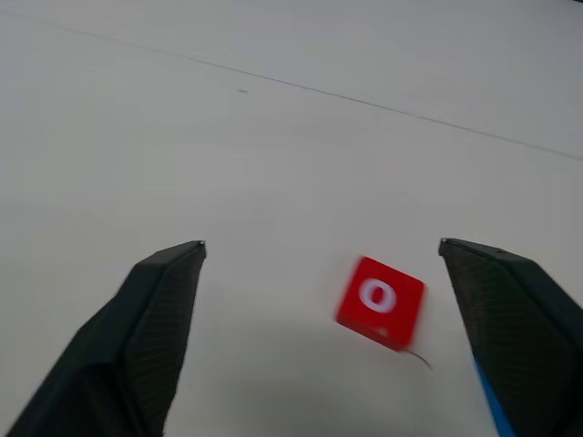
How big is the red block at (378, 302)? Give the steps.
Actual span ≈ 3.1 cm
Edge pixels: (348, 289), (416, 319)
Apparent span = √((416 − 348)² + (319 − 289)²) = 74 px
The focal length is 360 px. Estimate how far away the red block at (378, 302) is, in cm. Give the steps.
Depth = focal length × actual span ÷ apparent span = 360 × 3.1 ÷ 74 = 15.1 cm
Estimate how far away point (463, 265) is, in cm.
9.2
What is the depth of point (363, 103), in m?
0.275
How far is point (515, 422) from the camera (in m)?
0.071
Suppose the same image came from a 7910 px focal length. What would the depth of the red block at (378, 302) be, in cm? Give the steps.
Depth = focal length × actual span ÷ apparent span = 7910 × 3.1 ÷ 74 = 331.4 cm
